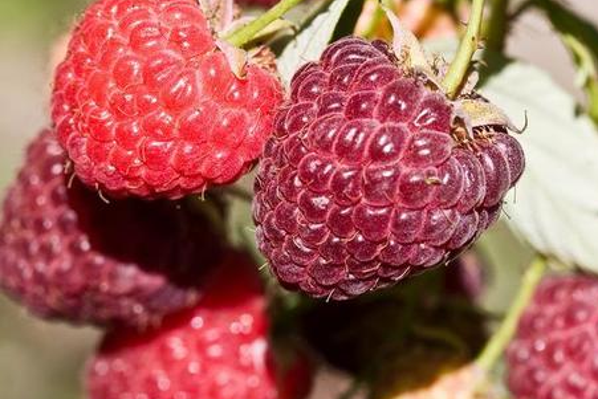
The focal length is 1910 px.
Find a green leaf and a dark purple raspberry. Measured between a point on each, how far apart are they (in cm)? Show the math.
Green leaf: at (566, 180), depth: about 18.0 cm
Dark purple raspberry: at (373, 176), depth: about 14.6 cm
Gap across the image: about 1.9 cm
Depth gap = 18.0 - 14.6 = 3.4 cm
Straight-line distance = sqrt(gap across the image^2 + depth gap^2) = sqrt(1.9^2 + 3.4^2) = 3.9 cm
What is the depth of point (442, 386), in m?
0.197
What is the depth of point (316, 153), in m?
0.147
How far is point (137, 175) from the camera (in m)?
0.154
